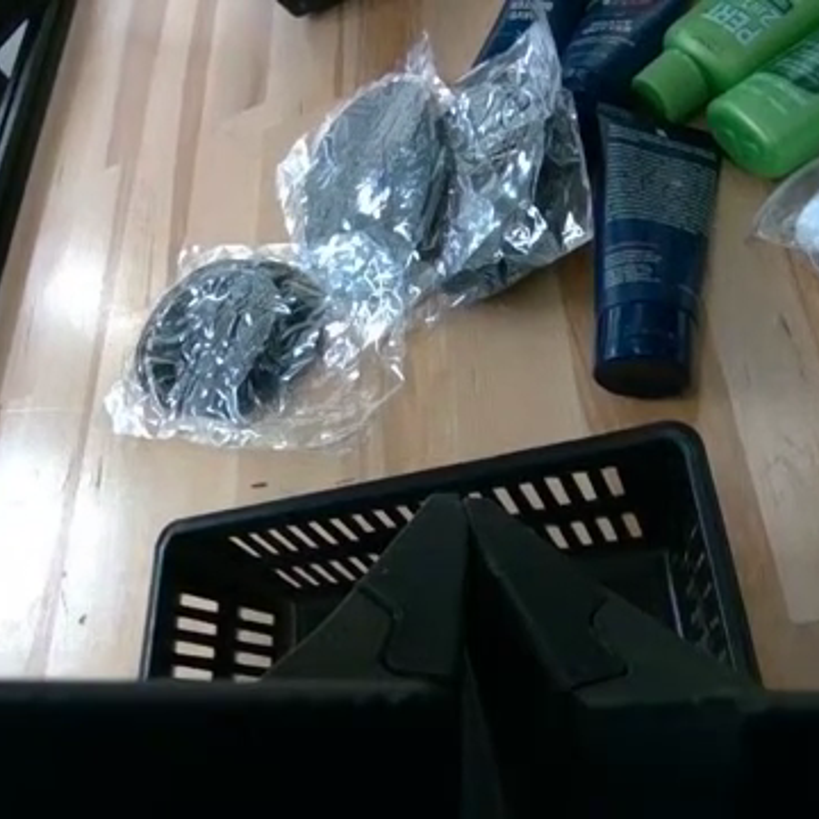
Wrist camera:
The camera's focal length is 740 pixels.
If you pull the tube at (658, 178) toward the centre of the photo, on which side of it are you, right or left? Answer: Left
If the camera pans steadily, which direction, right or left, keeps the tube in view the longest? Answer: Right
